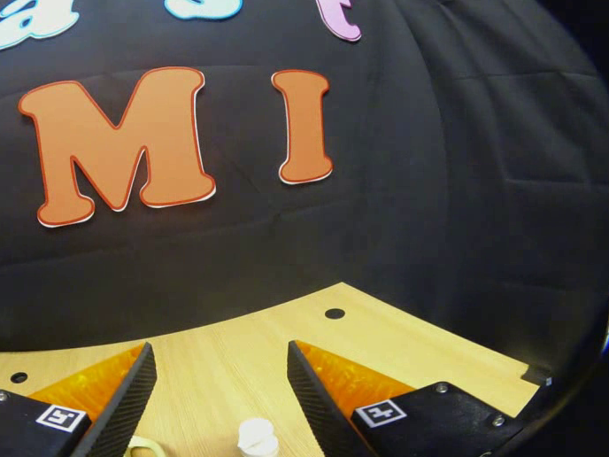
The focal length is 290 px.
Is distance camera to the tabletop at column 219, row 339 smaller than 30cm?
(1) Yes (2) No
2
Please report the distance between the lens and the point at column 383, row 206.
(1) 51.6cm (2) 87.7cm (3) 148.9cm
2
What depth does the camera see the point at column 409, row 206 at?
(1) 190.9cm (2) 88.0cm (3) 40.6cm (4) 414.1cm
2
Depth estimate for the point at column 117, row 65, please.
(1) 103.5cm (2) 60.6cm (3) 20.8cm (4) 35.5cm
4
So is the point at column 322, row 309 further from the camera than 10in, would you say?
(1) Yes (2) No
1
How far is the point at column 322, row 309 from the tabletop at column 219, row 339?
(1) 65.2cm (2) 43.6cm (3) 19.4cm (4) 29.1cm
4
